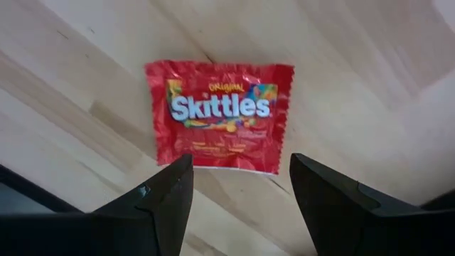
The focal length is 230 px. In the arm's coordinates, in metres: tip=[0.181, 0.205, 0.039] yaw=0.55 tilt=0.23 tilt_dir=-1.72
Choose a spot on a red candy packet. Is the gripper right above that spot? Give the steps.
Red candy packet: at (220, 114)
Spot straight below the gripper: (252, 129)
Offset right in the picture ≈ -0.019 m
Offset up in the picture ≈ 0.009 m
Picture right, in the arm's axes = (cos(yaw), sin(yaw)) = (cos(0.55), sin(0.55)) = (0.853, 0.523)
Picture up, in the arm's axes = (-sin(yaw), cos(yaw)) = (-0.523, 0.853)
Move = offset right × picture right + offset up × picture up = -0.019 × (0.853, 0.523) + 0.009 × (-0.523, 0.853) = (-0.021, -0.002) m
Target = tip + move = (0.181, 0.205) + (-0.021, -0.002) = (0.160, 0.203) m
Distance to move = √((-0.021)² + (-0.002)²) = 0.021 m
Lined up (within 0.02 m)? 0.021 ≥ 0.02, so no
